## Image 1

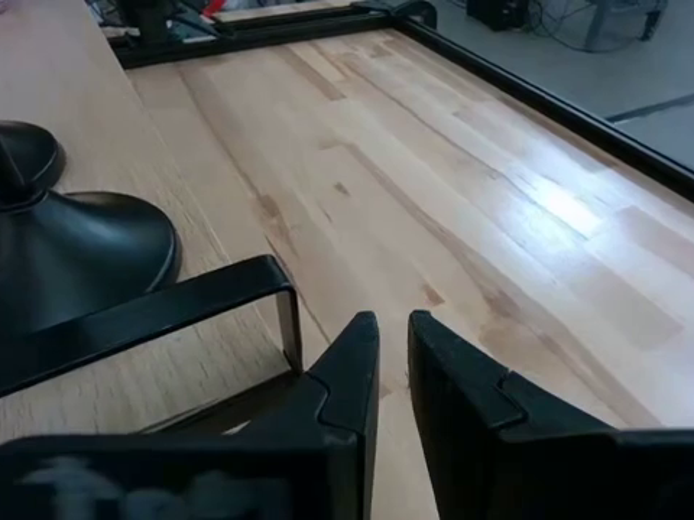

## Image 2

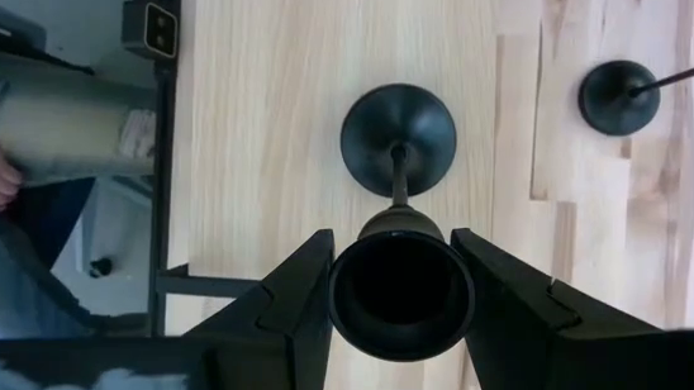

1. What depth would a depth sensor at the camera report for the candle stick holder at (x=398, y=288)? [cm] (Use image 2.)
Estimated at 9.9 cm.
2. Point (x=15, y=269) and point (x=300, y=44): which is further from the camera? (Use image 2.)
My answer is point (x=15, y=269).
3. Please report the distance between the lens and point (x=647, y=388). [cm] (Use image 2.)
Depth: 4.2 cm.
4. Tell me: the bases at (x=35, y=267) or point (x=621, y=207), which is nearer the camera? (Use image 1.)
The closer one is the bases at (x=35, y=267).
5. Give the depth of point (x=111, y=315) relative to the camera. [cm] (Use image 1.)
Roughly 8.5 cm from the viewpoint.
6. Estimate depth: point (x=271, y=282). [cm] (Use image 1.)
Roughly 9.3 cm.
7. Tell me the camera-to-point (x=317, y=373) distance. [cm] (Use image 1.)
I'd estimate 7.5 cm.
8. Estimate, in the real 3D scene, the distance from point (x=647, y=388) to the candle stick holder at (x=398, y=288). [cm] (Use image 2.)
Just about 6.1 cm.
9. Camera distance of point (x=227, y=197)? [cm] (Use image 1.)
It's about 41.5 cm away.
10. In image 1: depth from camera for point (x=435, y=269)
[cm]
Roughly 35.3 cm.
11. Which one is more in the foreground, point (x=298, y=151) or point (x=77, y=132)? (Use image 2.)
Point (x=298, y=151).
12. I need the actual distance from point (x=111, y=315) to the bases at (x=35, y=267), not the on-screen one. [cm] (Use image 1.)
Best guess: 4.4 cm.
